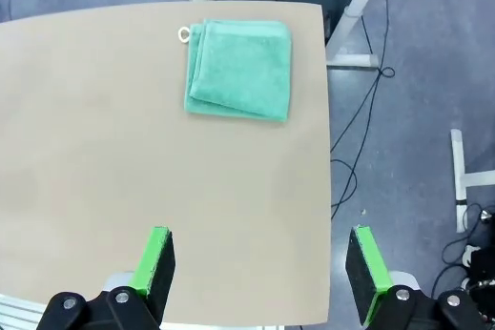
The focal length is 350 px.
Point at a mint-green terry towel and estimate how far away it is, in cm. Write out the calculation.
Position in the image: (237, 72)
Endpoints: (188, 64), (290, 72)
Size in the image = √((290 - 188)² + (72 - 64)²) = 102 px
True size ≈ 18.3 cm
Distance from the camera = focal length · true size / size in the image = 350 · 18.3 / 102 = 62.8 cm
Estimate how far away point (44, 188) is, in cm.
57.1
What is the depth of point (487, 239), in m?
1.447
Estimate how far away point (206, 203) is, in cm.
57.6
